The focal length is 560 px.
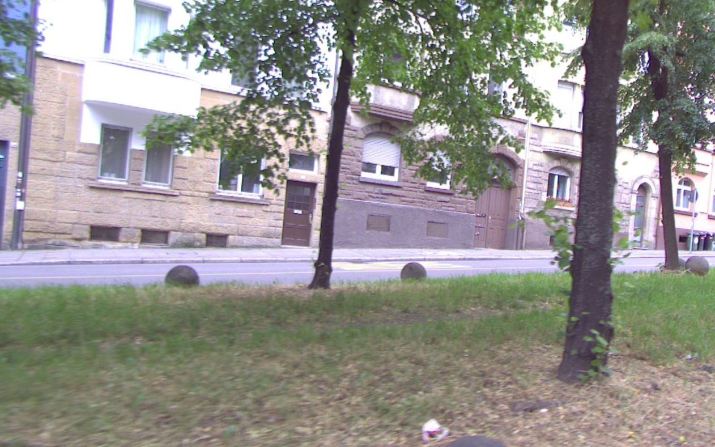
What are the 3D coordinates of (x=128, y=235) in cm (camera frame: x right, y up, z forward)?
(-655, -36, 1670)

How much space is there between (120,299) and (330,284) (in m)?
3.13

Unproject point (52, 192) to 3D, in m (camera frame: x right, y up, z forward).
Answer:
(-8.20, 0.80, 15.84)

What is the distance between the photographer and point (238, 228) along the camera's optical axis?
18.1m

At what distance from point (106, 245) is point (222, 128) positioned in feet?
32.7

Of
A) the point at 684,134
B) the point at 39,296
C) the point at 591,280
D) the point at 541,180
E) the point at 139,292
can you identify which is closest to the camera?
the point at 591,280

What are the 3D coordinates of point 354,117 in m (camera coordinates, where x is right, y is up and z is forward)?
(-0.08, 3.55, 19.63)

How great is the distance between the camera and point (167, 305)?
607cm

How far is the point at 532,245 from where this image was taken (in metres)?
22.7

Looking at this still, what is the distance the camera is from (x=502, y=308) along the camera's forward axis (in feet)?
21.2

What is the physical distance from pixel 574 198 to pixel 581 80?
908mm

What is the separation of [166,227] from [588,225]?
15.0m

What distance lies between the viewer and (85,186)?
1619 centimetres

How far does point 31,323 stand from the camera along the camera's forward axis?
504 centimetres

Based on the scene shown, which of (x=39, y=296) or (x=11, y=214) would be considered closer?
(x=39, y=296)

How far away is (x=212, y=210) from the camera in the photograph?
58.1ft

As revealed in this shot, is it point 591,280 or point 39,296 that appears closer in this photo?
point 591,280

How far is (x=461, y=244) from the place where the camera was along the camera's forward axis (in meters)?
21.3

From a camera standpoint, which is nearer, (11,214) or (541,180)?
(11,214)

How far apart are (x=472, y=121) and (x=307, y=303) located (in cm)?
294

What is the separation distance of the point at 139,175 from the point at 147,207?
0.92 m

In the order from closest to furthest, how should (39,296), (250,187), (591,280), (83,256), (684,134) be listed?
1. (591,280)
2. (39,296)
3. (684,134)
4. (83,256)
5. (250,187)

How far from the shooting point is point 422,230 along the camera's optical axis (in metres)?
21.0
